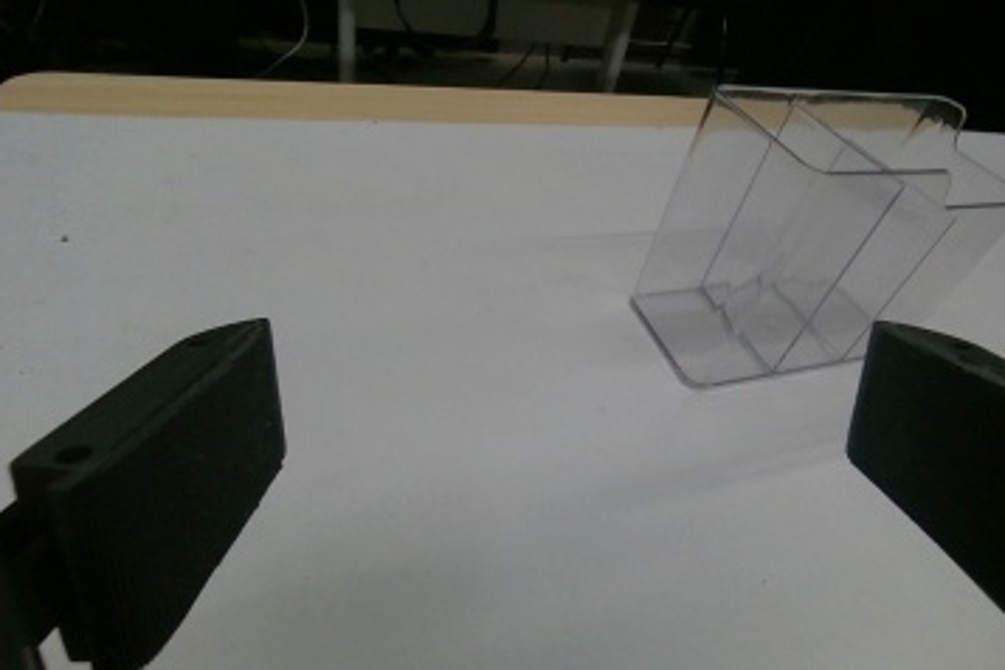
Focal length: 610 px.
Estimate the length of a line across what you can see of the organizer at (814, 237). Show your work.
Actual size ~ 17.0 cm
Edges: (649, 326), (958, 104)
Apparent size = sqrt((958 - 649)**2 + (326 - 104)**2) = 380 px
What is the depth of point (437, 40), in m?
1.952
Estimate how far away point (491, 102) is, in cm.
46.1
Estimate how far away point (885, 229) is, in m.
0.221
